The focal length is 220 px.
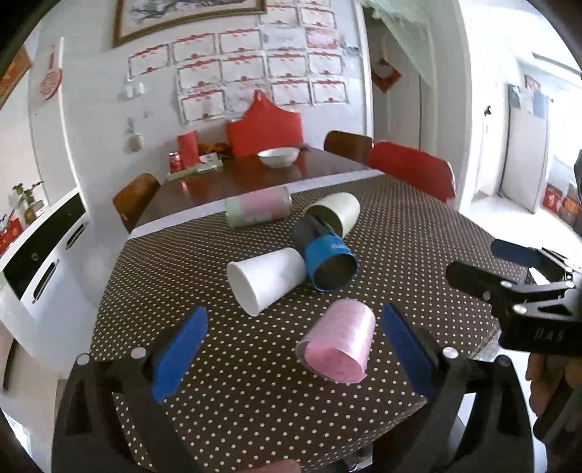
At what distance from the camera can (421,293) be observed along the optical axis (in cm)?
27.8

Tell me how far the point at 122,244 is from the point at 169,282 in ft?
4.482

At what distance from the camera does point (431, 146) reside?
185.3 cm

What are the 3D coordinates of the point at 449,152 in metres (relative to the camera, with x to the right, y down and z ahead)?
(1.579, -0.920, 1.713)

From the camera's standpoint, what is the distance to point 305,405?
17.9cm

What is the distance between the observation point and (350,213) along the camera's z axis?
38.1 centimetres

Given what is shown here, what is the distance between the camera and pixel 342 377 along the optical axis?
0.628 feet

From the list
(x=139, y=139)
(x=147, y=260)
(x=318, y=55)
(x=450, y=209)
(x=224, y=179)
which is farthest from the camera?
(x=318, y=55)

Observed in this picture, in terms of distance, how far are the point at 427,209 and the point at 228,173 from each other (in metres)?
0.763

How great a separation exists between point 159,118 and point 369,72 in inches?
59.14

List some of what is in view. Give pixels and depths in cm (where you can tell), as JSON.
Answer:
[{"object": "white cup", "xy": [267, 280], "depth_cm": 26.0}, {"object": "blue can", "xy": [329, 264]}, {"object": "pink cup", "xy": [338, 343], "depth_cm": 17.5}, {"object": "pink-green can", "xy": [258, 211], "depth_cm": 44.7}, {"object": "dotted tablecloth", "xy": [400, 232], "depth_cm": 40.5}, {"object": "cream cup", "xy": [336, 214], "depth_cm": 34.6}]

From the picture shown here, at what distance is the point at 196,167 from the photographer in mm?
1008

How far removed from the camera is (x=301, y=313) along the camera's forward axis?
0.917ft

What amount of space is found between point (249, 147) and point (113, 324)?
1.075m

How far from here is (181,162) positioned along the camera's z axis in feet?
3.475

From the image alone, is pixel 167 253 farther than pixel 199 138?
No

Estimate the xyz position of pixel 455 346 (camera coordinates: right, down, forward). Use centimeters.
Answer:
(19.8, 12.5, 19.6)

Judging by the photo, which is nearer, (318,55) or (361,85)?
(318,55)
